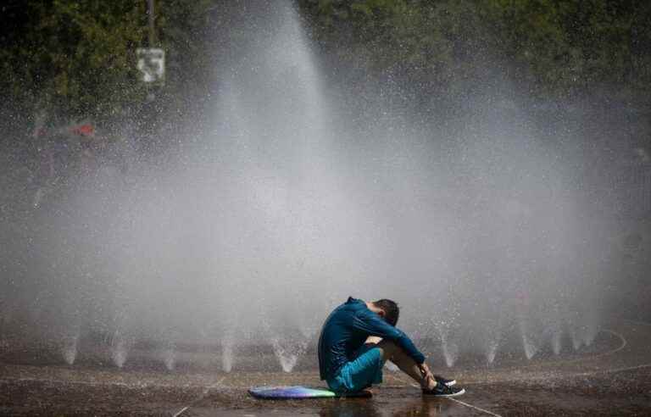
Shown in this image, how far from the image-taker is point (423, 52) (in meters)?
34.7

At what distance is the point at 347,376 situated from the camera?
7.97 metres

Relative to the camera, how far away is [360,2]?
36.2 meters

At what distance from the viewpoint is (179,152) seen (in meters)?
23.1

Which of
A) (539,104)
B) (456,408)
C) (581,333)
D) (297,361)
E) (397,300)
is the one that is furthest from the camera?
(539,104)

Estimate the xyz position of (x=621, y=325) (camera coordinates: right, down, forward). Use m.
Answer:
(3.88, 1.54, 14.49)

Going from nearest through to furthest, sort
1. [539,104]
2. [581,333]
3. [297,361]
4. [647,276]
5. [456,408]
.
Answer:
[456,408]
[297,361]
[581,333]
[647,276]
[539,104]

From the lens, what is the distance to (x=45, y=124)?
28609mm

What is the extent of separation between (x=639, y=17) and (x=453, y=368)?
1206 inches

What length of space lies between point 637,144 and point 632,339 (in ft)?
77.6

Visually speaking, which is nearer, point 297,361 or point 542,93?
point 297,361

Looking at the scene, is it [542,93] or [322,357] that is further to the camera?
[542,93]

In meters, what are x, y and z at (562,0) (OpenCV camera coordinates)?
(8.37, -7.35, 39.12)

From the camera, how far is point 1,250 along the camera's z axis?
17.9 m

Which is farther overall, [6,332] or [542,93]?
[542,93]

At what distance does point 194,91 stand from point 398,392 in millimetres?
27039

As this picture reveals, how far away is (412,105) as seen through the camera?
35125 millimetres

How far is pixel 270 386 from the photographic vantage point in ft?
28.0

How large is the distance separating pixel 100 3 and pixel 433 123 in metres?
10.6

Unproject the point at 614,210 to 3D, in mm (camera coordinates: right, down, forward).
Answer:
(8119, 59, 31062)

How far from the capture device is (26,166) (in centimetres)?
2498

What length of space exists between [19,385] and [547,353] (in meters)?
5.53

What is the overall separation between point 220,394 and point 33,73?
71.7ft
